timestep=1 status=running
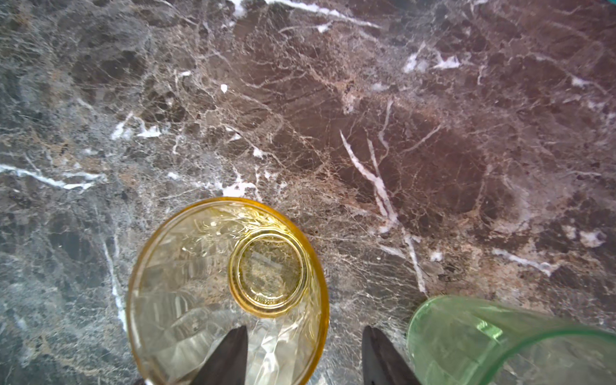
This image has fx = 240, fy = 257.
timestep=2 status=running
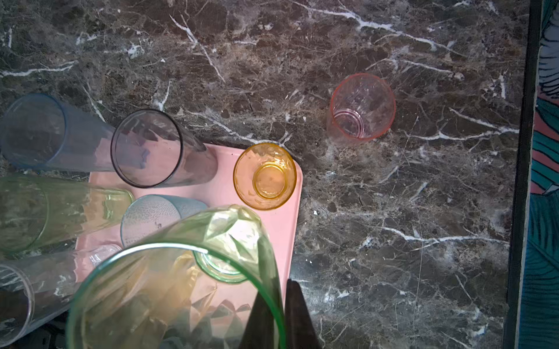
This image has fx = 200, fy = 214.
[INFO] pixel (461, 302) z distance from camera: 31.9 cm
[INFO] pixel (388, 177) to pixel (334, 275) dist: 18.1 cm
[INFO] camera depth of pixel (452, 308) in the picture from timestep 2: 31.9 cm
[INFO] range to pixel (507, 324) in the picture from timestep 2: 31.3 cm
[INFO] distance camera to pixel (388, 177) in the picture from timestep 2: 33.8 cm
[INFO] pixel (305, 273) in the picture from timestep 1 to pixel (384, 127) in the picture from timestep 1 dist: 12.4 cm
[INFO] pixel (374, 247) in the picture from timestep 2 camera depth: 33.2 cm
